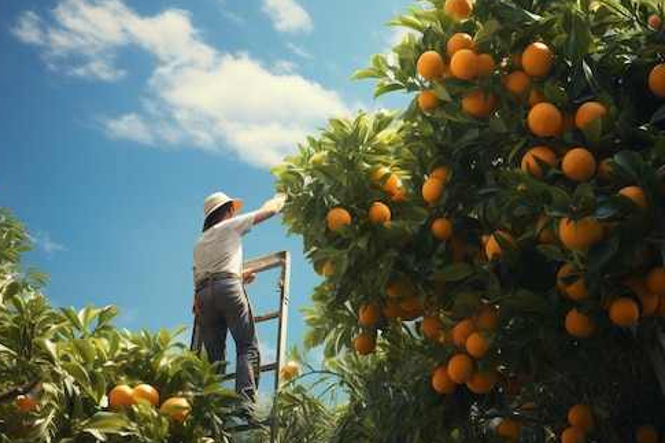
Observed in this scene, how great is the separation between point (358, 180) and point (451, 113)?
57 cm

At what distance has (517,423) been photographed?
3.67 m

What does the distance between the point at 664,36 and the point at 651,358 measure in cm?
120

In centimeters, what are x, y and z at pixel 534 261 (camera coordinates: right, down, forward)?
(75, 15, 301)

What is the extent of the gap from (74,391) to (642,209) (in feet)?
6.09

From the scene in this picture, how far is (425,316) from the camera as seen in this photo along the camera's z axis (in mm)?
3515

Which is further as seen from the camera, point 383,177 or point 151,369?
point 383,177

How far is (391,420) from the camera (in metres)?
3.72

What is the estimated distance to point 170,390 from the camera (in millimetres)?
2981

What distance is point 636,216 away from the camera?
8.22ft

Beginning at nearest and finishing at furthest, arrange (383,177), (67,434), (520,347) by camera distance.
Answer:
1. (67,434)
2. (520,347)
3. (383,177)

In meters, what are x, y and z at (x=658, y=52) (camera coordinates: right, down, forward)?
(1.17, -0.61, 2.91)

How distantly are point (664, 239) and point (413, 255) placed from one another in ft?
3.56

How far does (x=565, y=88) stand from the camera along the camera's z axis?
3.00m

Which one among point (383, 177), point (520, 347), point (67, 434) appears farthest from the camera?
point (383, 177)

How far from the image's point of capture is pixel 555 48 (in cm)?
305

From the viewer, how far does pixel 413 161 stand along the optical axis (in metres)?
3.58

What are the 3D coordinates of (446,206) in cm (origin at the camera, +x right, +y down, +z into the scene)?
(47, -6, 336)

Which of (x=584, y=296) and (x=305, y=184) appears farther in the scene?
(x=305, y=184)

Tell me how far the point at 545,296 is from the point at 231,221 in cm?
236

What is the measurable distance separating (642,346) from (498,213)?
0.78 m

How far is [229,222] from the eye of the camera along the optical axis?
4843 millimetres

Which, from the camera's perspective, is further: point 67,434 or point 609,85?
point 609,85
